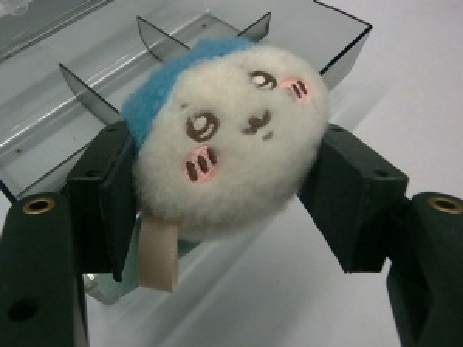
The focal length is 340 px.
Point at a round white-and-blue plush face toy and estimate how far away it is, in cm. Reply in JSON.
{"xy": [226, 112], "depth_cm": 7.6}
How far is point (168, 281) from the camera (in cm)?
8.4
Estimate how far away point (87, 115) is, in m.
0.200
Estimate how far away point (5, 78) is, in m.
0.175
